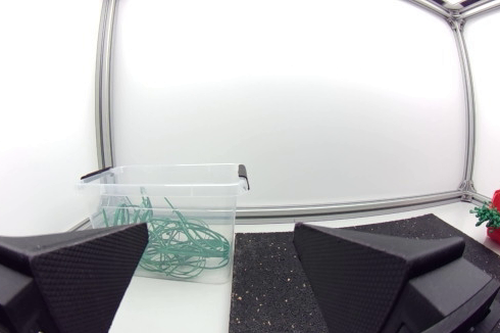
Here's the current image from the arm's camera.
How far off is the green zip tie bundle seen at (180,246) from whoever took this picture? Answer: 33.9 centimetres
